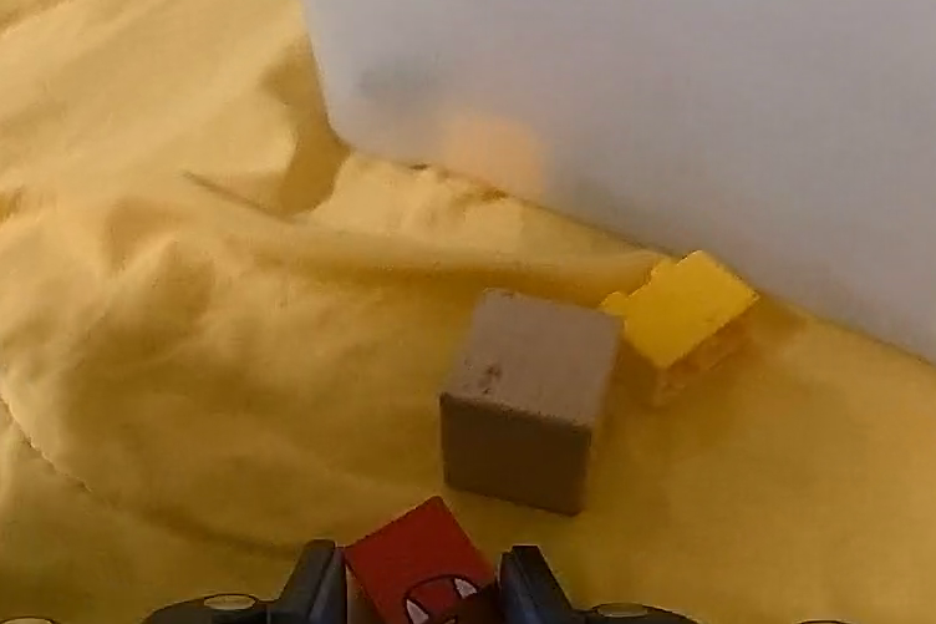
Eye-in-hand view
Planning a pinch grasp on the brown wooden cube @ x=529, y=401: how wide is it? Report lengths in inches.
1.1 inches
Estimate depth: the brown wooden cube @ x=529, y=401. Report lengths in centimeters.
15.8 centimeters
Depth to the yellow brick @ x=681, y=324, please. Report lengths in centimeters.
18.3 centimeters
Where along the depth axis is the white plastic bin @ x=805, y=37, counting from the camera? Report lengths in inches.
5.8 inches
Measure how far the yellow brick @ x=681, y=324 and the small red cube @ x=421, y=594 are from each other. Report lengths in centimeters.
7.9 centimeters
